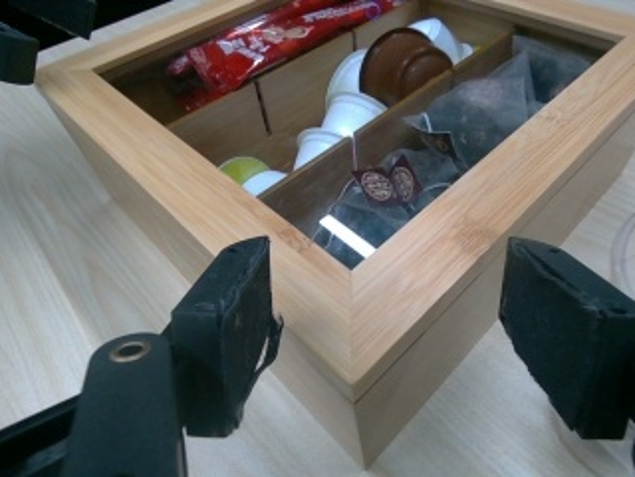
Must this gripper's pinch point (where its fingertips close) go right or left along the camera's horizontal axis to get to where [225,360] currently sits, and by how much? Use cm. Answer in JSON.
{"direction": "left", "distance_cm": 3.1}

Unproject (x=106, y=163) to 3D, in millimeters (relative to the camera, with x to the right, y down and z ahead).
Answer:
(-95, -34, 202)

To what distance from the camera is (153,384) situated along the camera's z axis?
0.193 feet

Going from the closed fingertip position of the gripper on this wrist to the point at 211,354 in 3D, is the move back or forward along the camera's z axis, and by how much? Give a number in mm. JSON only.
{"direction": "back", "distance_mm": 43}

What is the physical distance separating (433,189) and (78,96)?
0.167m

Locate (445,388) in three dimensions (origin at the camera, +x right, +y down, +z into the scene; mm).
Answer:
(56, 65, 183)

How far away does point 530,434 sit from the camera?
16.7cm

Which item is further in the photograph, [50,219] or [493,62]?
[50,219]

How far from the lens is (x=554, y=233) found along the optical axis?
0.629 feet

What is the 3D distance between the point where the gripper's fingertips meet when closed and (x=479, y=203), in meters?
0.044

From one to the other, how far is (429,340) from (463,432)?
0.217ft

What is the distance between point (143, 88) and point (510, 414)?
0.242 m

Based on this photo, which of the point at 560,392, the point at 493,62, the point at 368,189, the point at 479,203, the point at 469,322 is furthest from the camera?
the point at 493,62

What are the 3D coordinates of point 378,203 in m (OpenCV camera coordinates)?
(0.026, -0.015, 0.182)

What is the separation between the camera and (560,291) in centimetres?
7.2

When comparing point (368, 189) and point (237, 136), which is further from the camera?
point (237, 136)

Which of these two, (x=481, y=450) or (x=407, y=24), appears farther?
(x=407, y=24)

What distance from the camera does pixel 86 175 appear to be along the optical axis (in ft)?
1.014

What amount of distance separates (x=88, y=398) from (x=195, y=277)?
14.9cm

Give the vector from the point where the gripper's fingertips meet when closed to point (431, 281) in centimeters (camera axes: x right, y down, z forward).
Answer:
(1.4, 0.5, 0.5)

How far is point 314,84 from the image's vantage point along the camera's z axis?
9.69 inches

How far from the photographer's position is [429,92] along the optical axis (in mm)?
202

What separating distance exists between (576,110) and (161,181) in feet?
0.519

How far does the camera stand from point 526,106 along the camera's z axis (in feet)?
0.597

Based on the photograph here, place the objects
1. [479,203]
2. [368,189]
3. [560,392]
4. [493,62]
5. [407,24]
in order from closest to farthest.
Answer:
[560,392] → [479,203] → [368,189] → [493,62] → [407,24]

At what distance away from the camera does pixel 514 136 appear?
0.153 meters
